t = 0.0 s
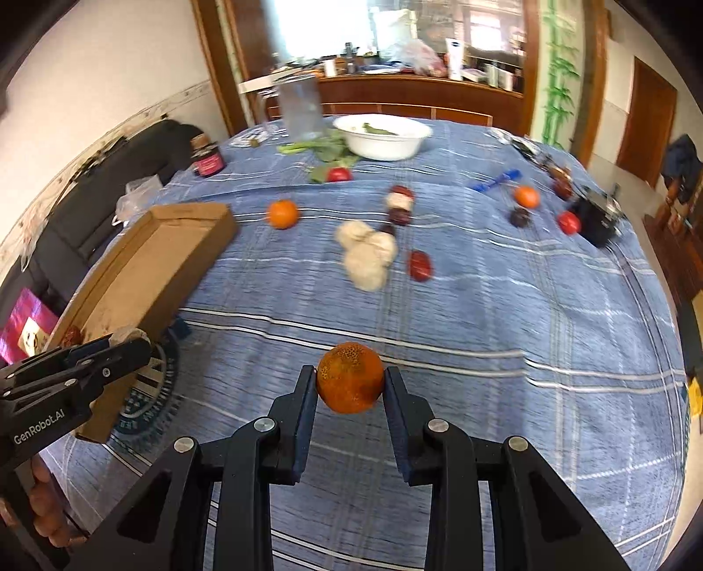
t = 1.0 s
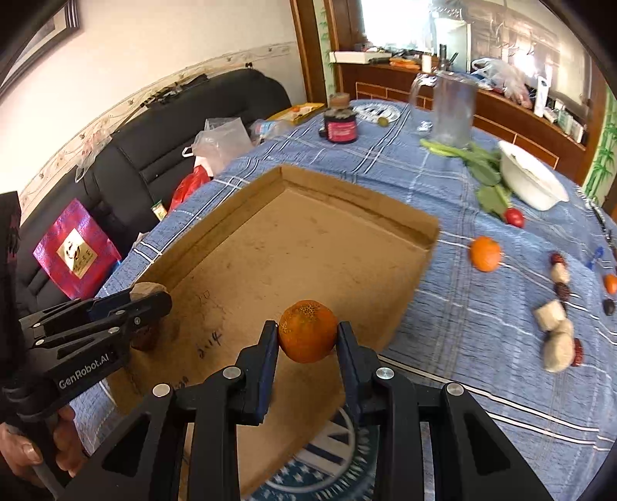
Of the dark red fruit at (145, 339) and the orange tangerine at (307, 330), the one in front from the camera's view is the orange tangerine.
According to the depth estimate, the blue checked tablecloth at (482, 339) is 15.2 centimetres from the camera.
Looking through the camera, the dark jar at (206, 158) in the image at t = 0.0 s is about 41.8 centimetres away.
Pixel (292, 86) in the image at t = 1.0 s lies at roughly 117.8 centimetres from the camera.
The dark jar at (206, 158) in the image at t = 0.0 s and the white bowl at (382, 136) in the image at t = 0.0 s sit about 34.1 centimetres from each other.
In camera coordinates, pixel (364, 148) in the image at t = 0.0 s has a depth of 35.2 centimetres.
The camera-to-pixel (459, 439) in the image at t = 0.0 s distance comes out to 6.7 centimetres.
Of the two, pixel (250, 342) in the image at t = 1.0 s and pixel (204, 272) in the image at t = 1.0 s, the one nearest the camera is pixel (250, 342) in the image at t = 1.0 s.
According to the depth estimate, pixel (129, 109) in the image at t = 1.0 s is 71.1 centimetres from the camera.
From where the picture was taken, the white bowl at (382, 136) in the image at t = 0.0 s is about 31.7 centimetres away.
